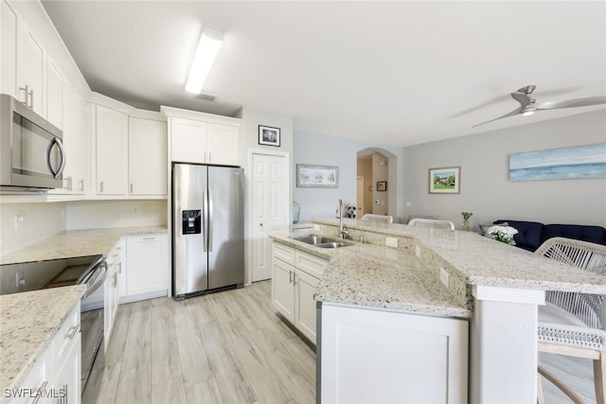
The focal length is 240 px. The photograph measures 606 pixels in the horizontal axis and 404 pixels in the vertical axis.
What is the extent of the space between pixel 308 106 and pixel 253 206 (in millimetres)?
1693

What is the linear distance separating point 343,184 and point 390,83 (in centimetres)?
275

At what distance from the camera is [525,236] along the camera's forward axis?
3.93 m

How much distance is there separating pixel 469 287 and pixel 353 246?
45.5 inches

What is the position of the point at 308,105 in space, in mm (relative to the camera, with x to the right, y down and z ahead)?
(75, -1397, 3400)

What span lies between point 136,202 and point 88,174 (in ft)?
2.66

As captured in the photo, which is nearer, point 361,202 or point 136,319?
point 136,319

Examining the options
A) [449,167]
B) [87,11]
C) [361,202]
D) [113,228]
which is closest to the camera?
[87,11]

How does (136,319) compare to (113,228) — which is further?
(113,228)

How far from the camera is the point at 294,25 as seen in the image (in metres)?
1.78

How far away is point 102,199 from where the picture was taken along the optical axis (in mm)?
2740

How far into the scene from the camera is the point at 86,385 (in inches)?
63.2

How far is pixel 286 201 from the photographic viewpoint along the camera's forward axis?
3840mm

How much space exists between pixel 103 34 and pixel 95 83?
1134 mm

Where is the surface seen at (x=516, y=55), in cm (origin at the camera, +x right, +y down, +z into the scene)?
(193, -133, 213)

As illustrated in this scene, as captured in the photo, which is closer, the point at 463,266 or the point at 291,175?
the point at 463,266

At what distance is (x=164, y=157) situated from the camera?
3.21 meters

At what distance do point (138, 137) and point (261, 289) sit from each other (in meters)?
2.60

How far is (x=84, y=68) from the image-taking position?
237 cm

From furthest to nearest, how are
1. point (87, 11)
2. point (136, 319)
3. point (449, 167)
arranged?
point (449, 167) > point (136, 319) > point (87, 11)

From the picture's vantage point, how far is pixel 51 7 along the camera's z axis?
5.27 feet

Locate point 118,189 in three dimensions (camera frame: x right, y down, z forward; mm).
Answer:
(-2253, -151, 2877)

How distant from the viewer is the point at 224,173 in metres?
3.17
